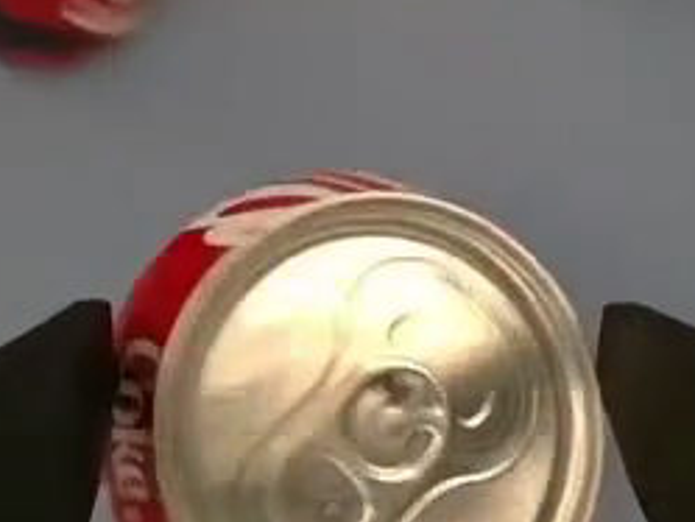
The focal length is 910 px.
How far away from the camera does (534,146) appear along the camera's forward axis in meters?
0.27

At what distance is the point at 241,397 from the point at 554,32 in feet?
0.66

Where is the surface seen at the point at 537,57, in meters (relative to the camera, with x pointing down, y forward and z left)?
(-0.061, 0.272, -0.056)

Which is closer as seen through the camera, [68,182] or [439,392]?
[439,392]

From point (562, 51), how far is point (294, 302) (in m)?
0.19

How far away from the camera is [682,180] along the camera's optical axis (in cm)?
26.3

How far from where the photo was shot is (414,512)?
0.11 meters

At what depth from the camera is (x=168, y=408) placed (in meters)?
0.10

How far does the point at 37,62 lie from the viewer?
0.874ft

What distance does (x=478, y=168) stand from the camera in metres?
0.27

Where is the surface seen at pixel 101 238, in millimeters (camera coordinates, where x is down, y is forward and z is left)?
(-7, 271, 75)

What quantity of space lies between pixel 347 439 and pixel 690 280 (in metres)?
0.18

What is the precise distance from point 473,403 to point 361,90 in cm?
18.0

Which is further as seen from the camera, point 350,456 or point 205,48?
point 205,48

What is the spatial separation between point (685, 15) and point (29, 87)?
0.20 metres

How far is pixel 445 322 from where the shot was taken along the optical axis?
0.360 feet

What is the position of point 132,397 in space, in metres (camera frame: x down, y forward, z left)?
(0.016, 0.105, 0.025)

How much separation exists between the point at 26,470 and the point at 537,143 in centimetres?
21.4

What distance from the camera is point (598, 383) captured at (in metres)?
0.11

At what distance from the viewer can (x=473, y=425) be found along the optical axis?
10.9 cm

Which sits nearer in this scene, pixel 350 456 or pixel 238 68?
pixel 350 456
